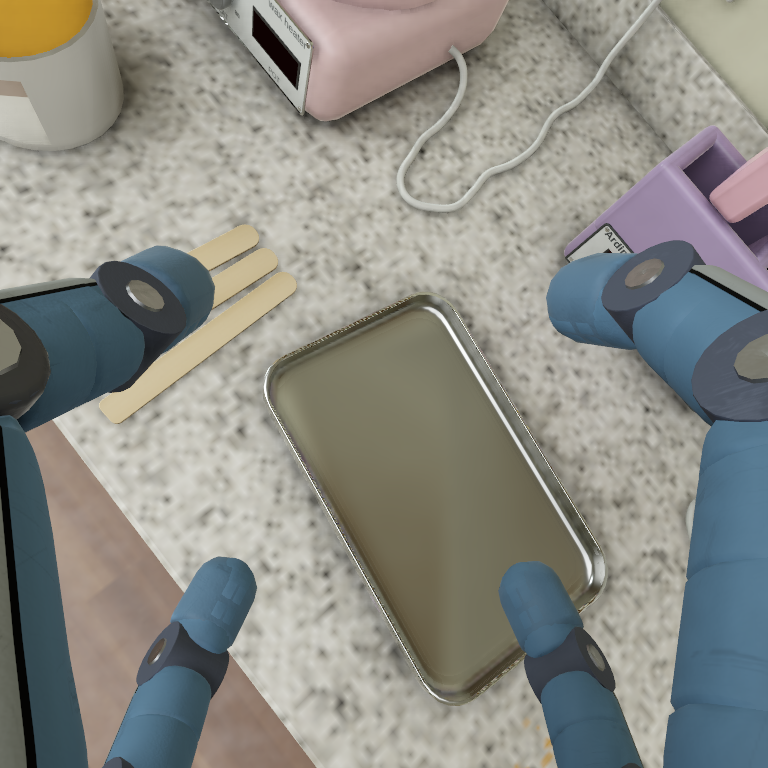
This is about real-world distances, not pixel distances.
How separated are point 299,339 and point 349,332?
35 mm

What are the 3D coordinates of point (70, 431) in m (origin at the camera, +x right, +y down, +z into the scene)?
(-0.186, 0.028, 0.326)

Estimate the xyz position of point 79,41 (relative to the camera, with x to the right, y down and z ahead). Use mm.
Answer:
(-173, -194, 311)

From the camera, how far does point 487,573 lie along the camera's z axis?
363 millimetres

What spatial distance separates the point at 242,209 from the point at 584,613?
14.50 inches

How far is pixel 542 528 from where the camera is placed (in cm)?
38.0

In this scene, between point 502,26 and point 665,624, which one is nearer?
point 665,624

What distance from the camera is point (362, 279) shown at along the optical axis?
0.399 metres

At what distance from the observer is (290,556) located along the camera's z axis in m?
0.338

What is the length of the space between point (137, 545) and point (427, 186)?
963 mm

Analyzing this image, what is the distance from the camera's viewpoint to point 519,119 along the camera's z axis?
47.5 centimetres

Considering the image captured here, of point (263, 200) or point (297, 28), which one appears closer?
point (297, 28)

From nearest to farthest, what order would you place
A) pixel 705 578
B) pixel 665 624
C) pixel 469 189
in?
1. pixel 705 578
2. pixel 665 624
3. pixel 469 189

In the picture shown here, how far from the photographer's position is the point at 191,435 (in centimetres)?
34.2

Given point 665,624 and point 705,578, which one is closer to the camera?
point 705,578

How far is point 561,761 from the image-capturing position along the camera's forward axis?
121 millimetres

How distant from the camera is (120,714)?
39.75 inches

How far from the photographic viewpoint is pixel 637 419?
426mm

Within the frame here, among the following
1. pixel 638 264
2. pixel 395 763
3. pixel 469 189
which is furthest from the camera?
pixel 469 189

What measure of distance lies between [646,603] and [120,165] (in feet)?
1.565

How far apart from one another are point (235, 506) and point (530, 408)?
0.717 ft

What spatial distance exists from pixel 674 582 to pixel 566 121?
39.1 cm

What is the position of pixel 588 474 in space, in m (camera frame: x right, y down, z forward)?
(0.150, 0.067, 0.403)
